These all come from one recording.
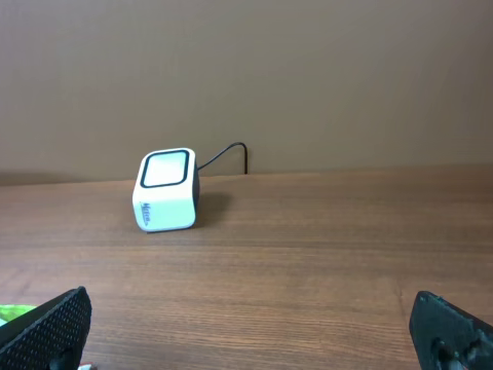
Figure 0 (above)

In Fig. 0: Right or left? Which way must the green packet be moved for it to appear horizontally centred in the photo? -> right
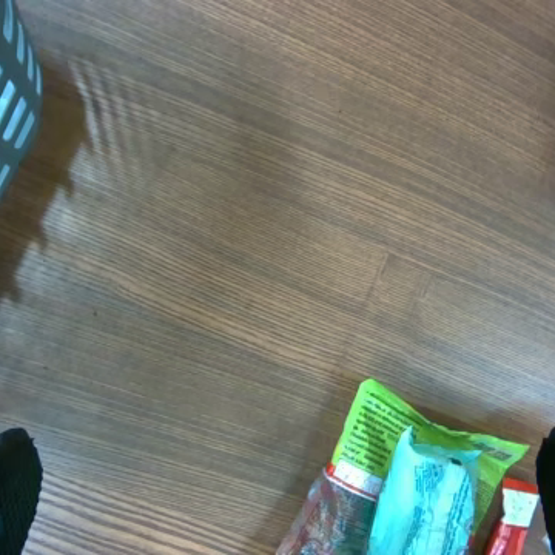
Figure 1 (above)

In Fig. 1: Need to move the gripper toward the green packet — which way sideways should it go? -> right
